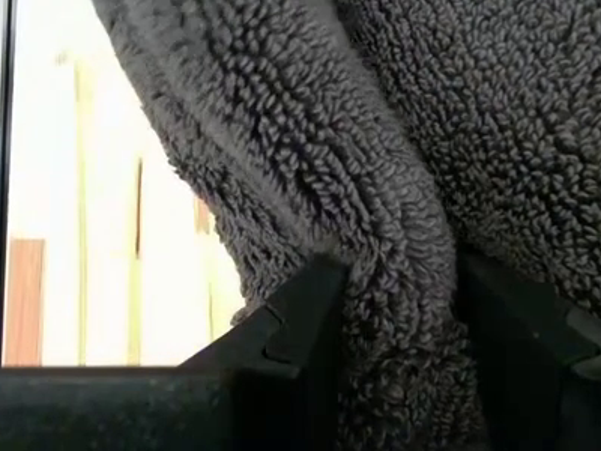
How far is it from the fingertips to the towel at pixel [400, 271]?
2.0 cm

